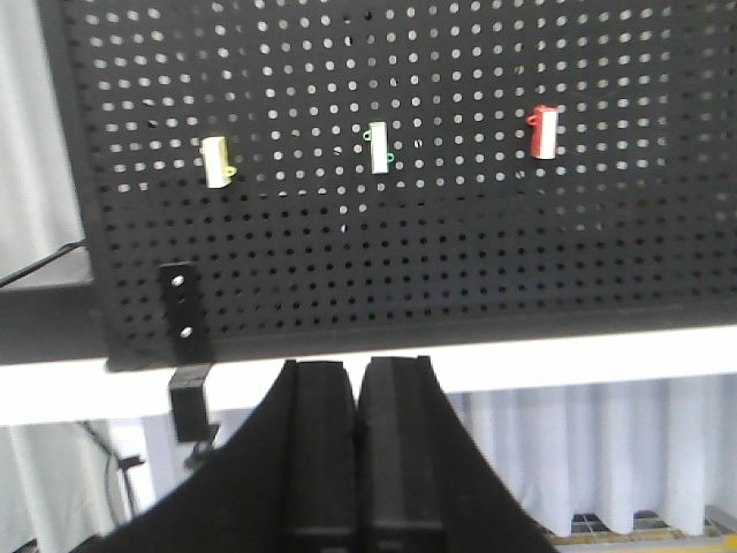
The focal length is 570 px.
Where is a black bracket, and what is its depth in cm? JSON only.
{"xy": [177, 277], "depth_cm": 47.8}
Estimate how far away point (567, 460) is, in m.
1.33
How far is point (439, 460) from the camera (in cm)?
8.3
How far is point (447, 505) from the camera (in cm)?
7.3
